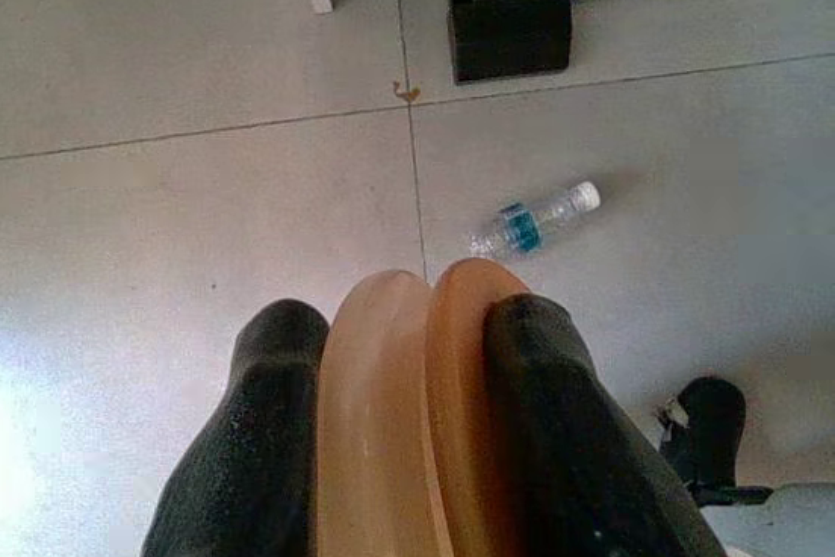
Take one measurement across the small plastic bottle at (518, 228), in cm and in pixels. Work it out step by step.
Real span ≈ 13.1 cm
Edges: (470, 244), (599, 204)
Apparent span = √((599 - 470)² + (244 - 204)²) = 135 px
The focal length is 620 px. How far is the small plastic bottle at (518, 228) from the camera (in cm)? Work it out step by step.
Distance = focal length × real span / apparent span = 620 × 13.1 / 135 = 60.2 cm
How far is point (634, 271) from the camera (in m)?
0.628
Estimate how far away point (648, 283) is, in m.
0.628
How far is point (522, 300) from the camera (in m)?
0.089
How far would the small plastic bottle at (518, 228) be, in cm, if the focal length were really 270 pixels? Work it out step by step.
Distance = focal length × real span / apparent span = 270 × 13.1 / 135 = 26.2 cm
